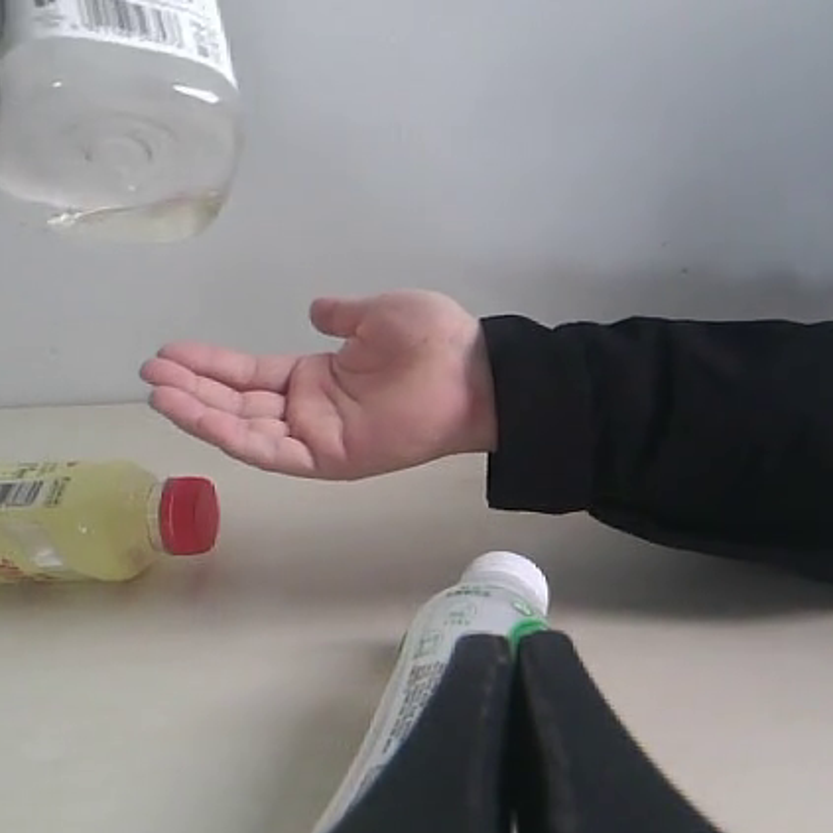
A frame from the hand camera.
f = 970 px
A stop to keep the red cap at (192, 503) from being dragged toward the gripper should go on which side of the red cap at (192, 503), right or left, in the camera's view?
Right.

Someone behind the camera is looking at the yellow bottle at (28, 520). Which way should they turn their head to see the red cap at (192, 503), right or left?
Right.

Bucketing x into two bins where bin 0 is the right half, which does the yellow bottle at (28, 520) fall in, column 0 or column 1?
Column 1.

